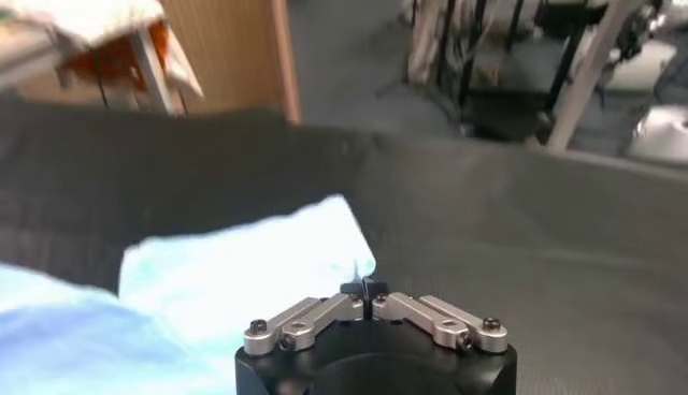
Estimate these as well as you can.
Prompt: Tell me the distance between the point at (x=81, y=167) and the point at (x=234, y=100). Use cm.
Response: Around 143.2cm

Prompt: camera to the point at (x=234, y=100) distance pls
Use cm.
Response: Around 173.1cm

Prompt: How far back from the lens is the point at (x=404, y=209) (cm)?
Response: Around 32.0cm

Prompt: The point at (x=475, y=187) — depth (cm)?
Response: Around 34.2cm

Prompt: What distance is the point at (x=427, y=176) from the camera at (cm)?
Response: Around 35.9cm

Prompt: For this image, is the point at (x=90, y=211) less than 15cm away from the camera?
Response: No

